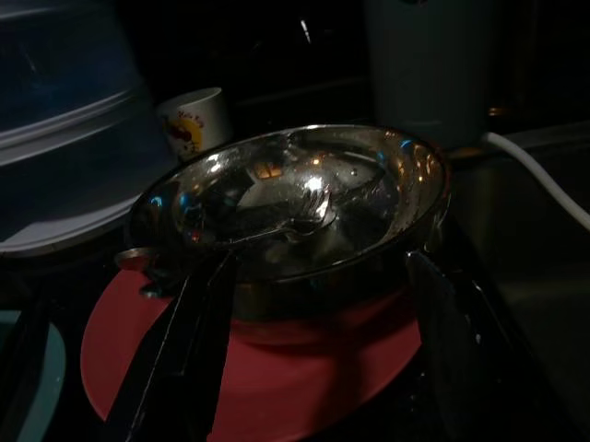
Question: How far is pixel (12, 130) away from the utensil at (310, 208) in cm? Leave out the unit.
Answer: 27.8

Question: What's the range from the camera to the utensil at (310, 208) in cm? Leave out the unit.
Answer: 22.5

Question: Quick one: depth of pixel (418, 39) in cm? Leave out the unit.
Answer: 31.8

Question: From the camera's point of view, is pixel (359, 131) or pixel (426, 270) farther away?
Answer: pixel (359, 131)

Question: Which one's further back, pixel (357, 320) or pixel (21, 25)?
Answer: pixel (21, 25)

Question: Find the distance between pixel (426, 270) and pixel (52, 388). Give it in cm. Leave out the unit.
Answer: 21.1

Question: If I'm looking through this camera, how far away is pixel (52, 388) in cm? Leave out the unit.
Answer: 19.9

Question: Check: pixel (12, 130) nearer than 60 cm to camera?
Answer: yes

